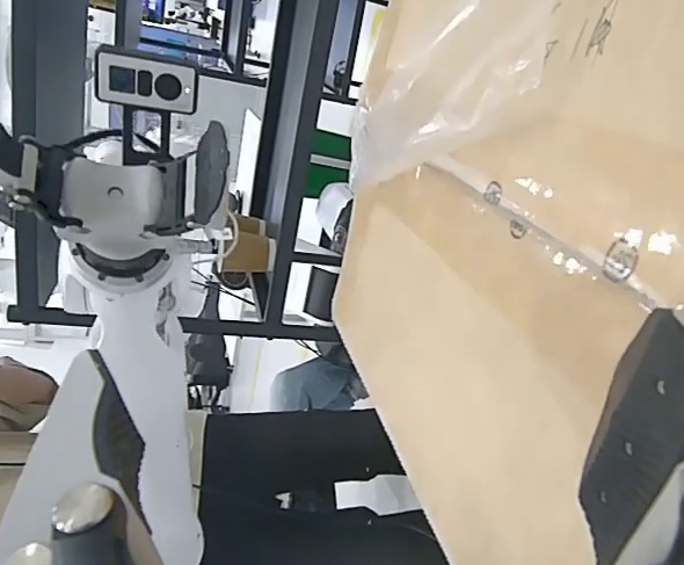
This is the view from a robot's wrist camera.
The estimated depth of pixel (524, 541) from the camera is 153 millimeters.
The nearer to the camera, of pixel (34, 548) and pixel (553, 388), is pixel (34, 548).
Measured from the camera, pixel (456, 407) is 197 millimeters away.
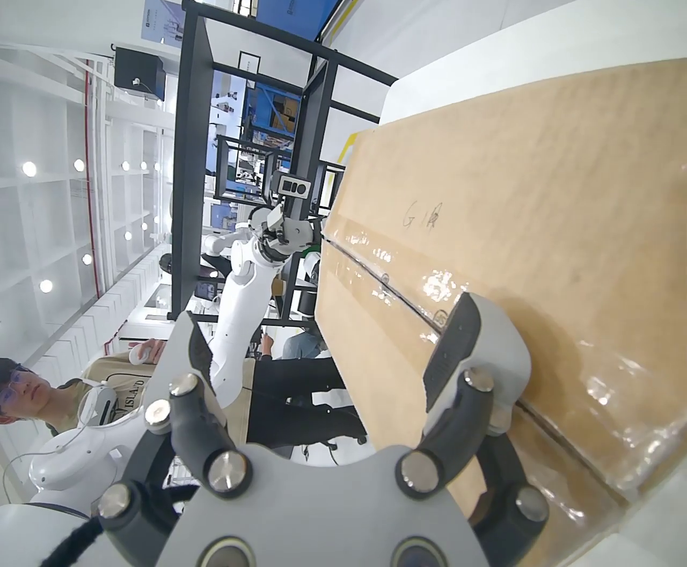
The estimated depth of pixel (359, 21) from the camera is 2417 millimeters.
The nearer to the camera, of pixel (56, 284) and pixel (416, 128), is pixel (416, 128).
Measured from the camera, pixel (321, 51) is 607 millimeters away.
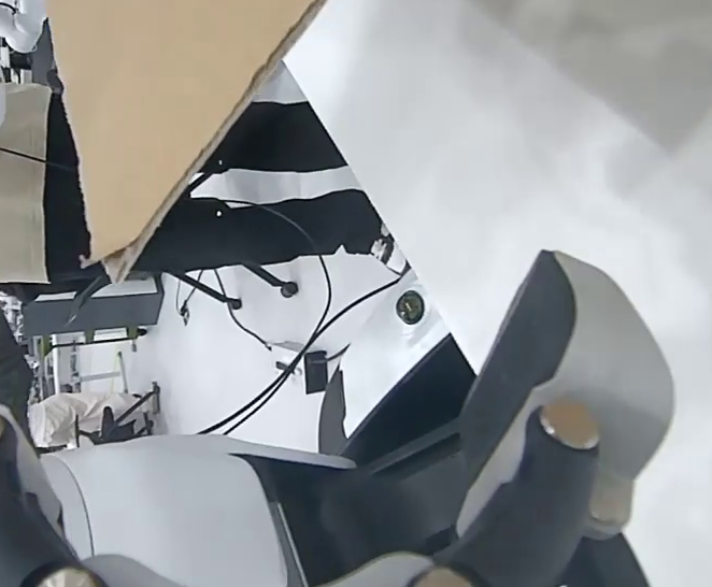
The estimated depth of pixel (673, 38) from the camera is 198 millimeters.
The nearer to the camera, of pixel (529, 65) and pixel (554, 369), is pixel (554, 369).
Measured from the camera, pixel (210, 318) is 1982 millimeters away.
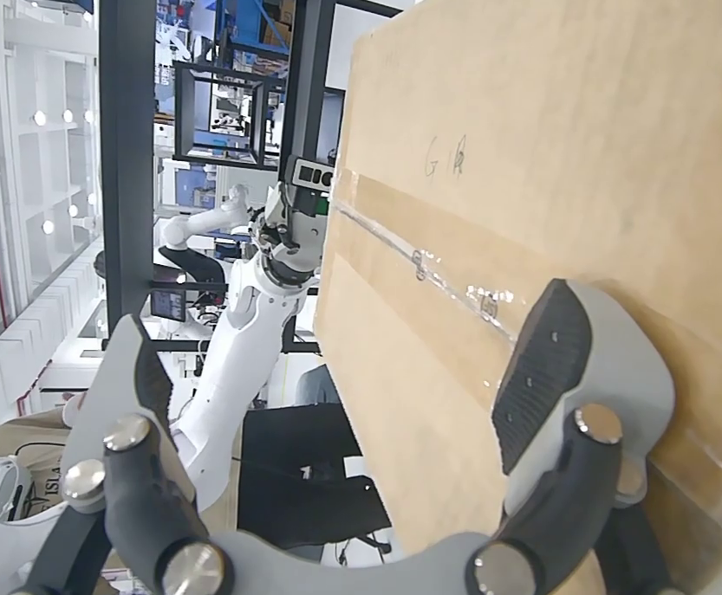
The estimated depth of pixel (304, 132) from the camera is 740 millimeters.
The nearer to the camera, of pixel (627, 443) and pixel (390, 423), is pixel (627, 443).
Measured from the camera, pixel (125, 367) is 100 millimeters away.
